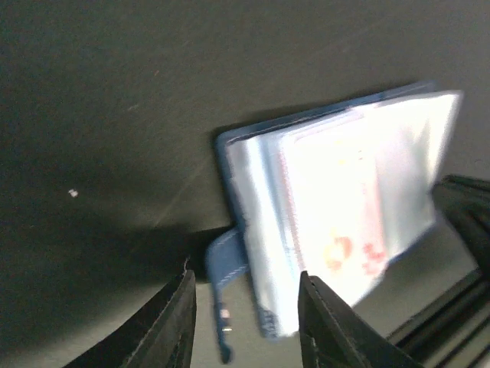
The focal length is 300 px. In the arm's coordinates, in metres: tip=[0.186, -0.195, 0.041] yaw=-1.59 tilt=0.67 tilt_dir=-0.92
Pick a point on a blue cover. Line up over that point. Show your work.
Blue cover: pixel (227, 262)
Going straight down, the gripper lands at: (210, 265)
Error right in the picture: about 0.008 m
Error up in the picture: about 0.000 m
Picture right, in the arm's axes = (cos(yaw), sin(yaw)) = (cos(-1.59), sin(-1.59)) = (-0.019, -1.000)
Picture up, in the arm's axes = (-sin(yaw), cos(yaw)) = (1.000, -0.019)
Move = error right * picture right + error up * picture up = 0.008 * (-0.019, -1.000) + 0.000 * (1.000, -0.019) = (0.000, -0.008) m
Target = tip + move = (0.186, -0.195) + (0.000, -0.008) = (0.186, -0.203) m
Distance to move = sqrt(0.000^2 + (-0.008)^2) = 0.008 m
Lined up already (within 0.02 m)? 0.008 < 0.02, so yes
